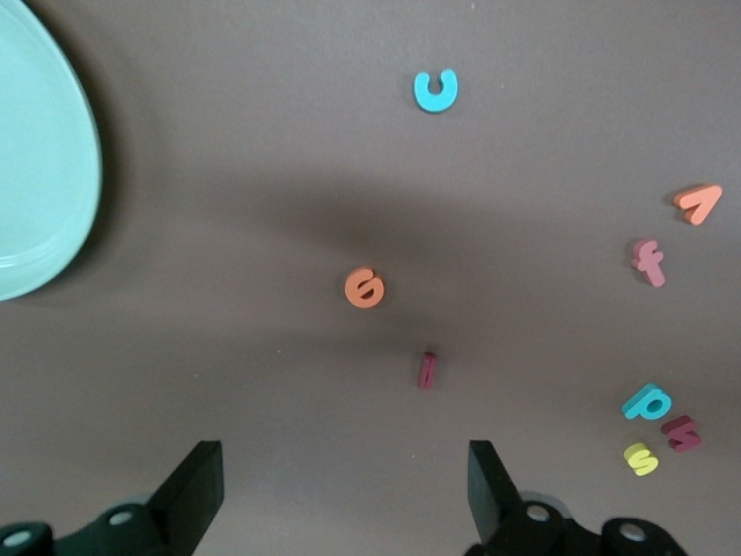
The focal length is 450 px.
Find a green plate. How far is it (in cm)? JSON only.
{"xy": [41, 174], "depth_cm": 26.5}
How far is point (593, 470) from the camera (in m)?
0.355
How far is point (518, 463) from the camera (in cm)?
35.2
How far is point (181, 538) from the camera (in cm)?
12.0
